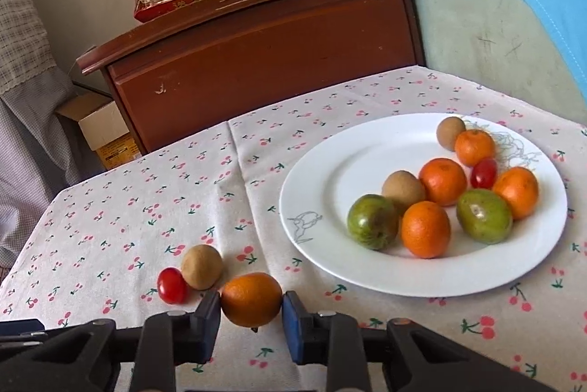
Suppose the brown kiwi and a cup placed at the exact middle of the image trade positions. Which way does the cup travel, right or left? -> Left.
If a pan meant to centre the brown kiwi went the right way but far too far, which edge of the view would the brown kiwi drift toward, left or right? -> Right.
